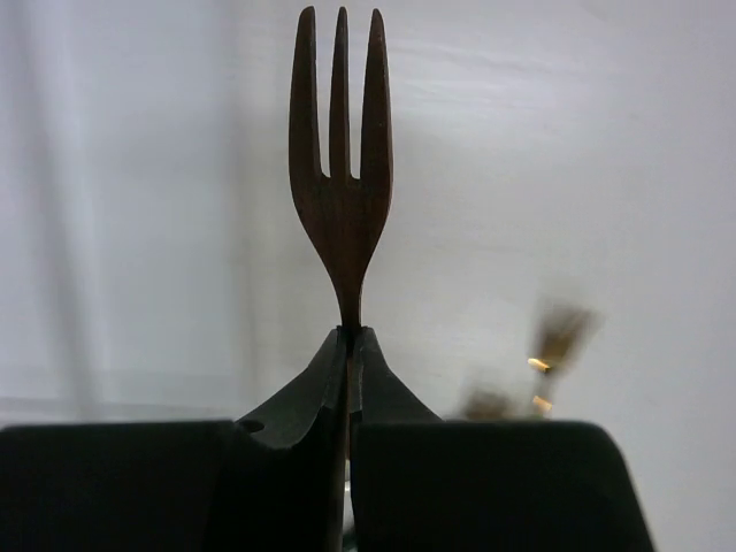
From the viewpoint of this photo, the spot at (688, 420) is 0.300 metres away.
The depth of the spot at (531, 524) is 0.029 metres.
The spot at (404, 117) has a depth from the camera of 0.235 metres.
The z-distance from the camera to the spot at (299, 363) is 0.283 metres.
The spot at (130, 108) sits 0.230 metres from the camera.
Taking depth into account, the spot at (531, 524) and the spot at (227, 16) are 0.249 metres apart.
